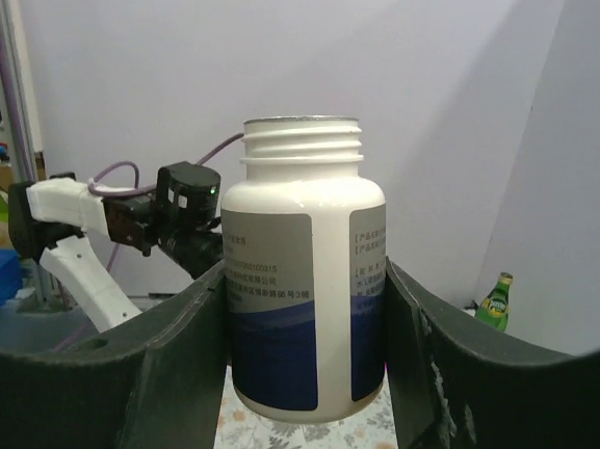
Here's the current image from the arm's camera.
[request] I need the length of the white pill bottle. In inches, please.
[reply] 3.3
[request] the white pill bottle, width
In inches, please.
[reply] 1.8
